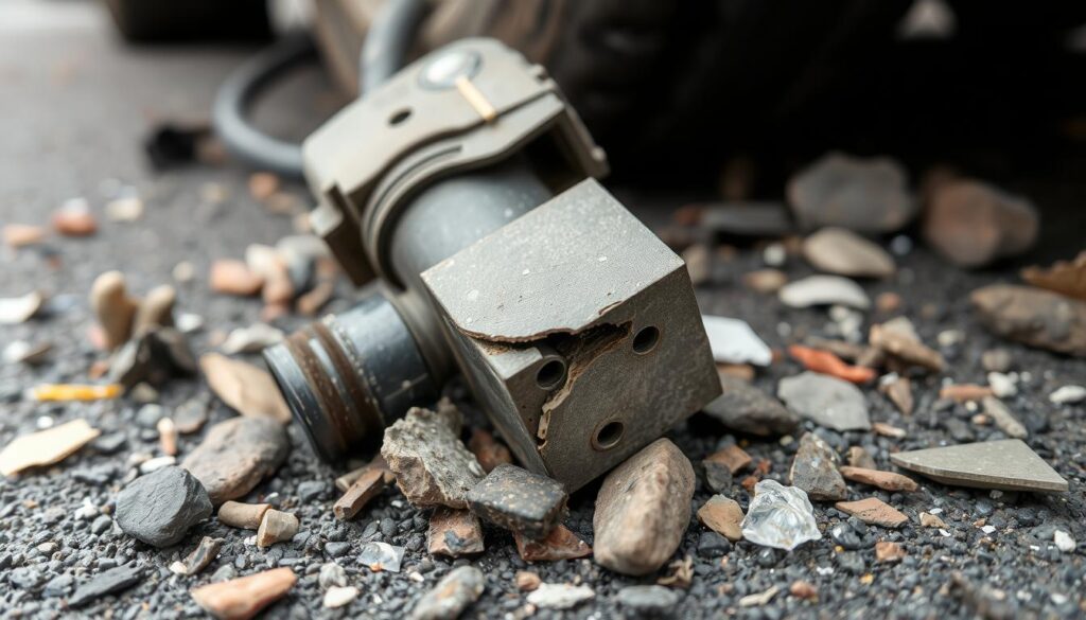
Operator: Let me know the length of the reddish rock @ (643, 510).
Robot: 4.2 cm
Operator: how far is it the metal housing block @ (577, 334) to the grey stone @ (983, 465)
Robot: 14.2 cm
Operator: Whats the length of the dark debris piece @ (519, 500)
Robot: 2.9 cm
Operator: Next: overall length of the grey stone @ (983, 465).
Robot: 5.7 cm
